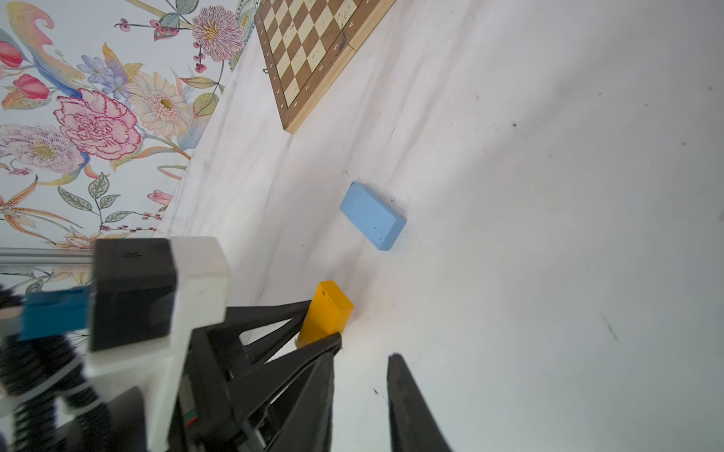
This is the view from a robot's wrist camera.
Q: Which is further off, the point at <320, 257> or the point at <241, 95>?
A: point at <241, 95>
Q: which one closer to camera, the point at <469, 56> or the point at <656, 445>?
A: point at <656, 445>
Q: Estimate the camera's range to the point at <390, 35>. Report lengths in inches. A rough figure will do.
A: 10
